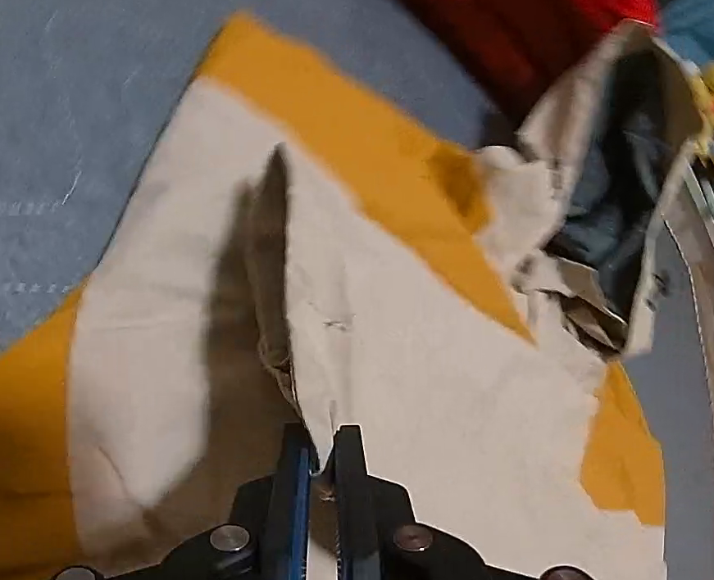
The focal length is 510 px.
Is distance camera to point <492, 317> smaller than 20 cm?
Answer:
no
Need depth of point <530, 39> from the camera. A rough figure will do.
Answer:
46 cm
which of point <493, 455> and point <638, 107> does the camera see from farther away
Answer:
point <638, 107>
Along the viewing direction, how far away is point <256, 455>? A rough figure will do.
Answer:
16 cm
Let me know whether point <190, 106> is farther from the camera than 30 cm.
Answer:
no
